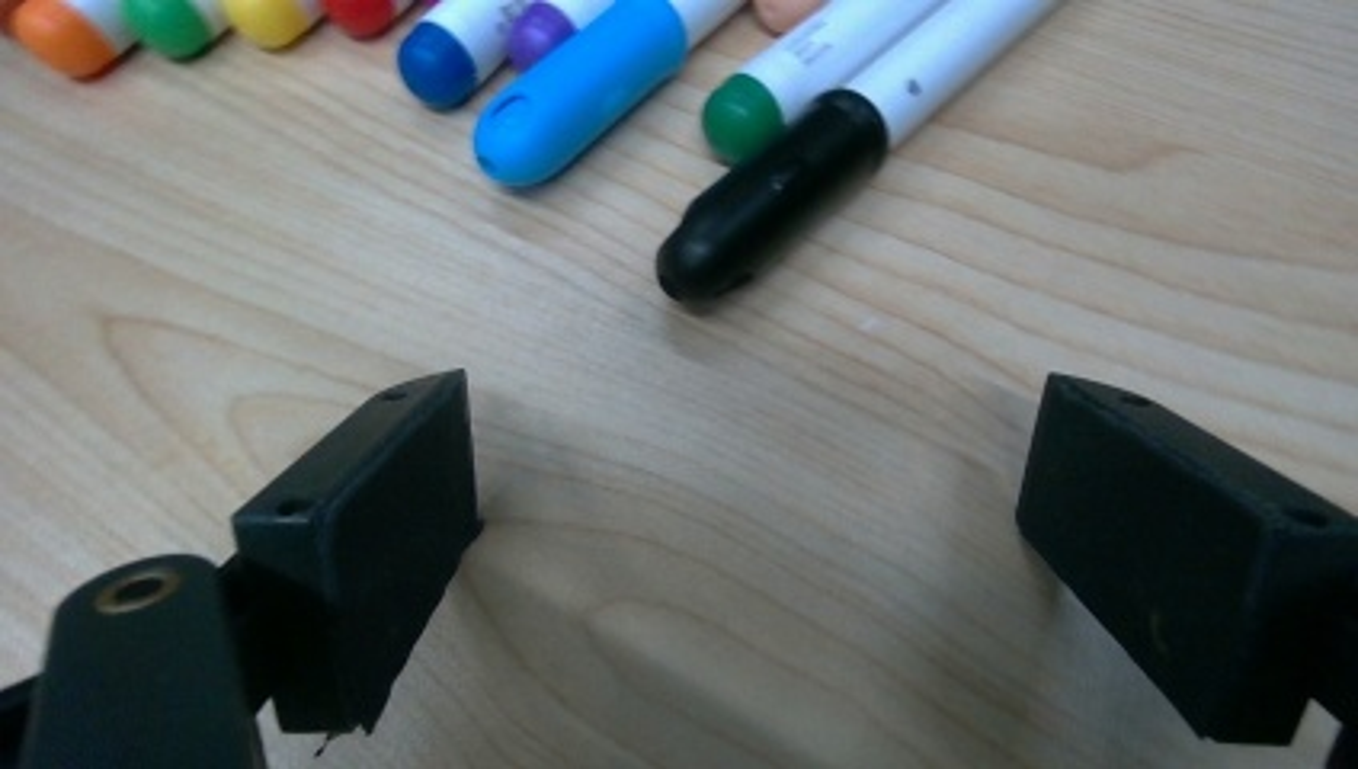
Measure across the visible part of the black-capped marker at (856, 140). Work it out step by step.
Actual size ≈ 1.5 cm
Endpoints: (820, 99), (877, 163)
Apparent size = √((877 - 820)² + (163 - 99)²) = 86 px
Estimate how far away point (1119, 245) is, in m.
0.124
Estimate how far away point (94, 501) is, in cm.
10.3
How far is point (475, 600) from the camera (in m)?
0.096
